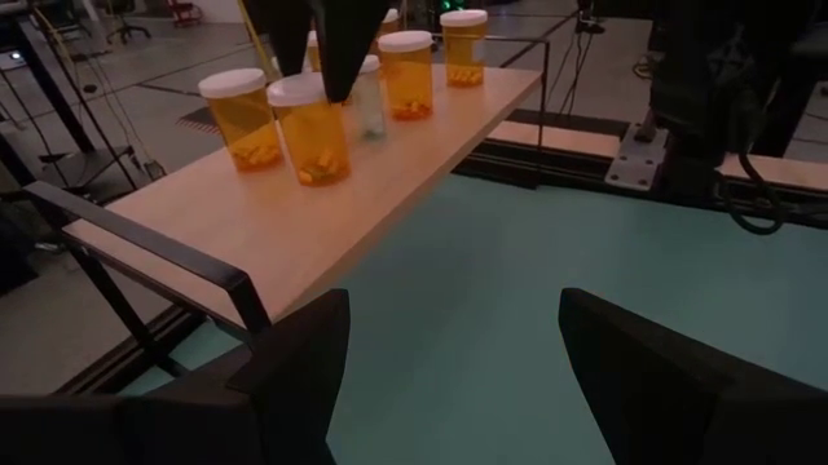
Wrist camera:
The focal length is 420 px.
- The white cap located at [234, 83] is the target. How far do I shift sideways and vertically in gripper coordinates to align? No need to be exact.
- 14 centimeters left / 6 centimeters up
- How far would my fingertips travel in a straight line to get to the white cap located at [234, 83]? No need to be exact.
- about 25 centimeters
